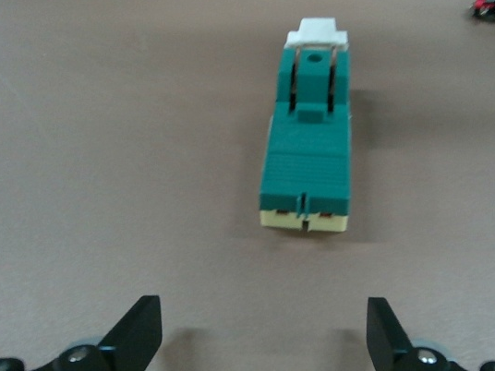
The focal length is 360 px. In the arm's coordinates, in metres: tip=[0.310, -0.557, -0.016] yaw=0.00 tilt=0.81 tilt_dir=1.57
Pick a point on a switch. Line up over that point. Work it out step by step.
Switch: pixel (306, 156)
Going straight down, the gripper lands at: (263, 318)
Offset right in the image: about 0.022 m
Offset up in the image: about 0.068 m
Image right, in the arm's axes = (cos(yaw), sin(yaw)) = (cos(0.00), sin(0.00)) = (1.000, 0.000)
Image up, in the arm's axes = (-sin(yaw), cos(yaw)) = (0.000, 1.000)
Move = offset right * image right + offset up * image up = 0.022 * (1.000, 0.000) + 0.068 * (0.000, 1.000) = (0.022, 0.068) m
Target = tip + move = (0.310, -0.557) + (0.022, 0.068) = (0.332, -0.489) m
Distance to move = sqrt(0.022^2 + 0.068^2) = 0.071 m
Lined up before moving (within 0.02 m)? 0.071 >= 0.02, so no
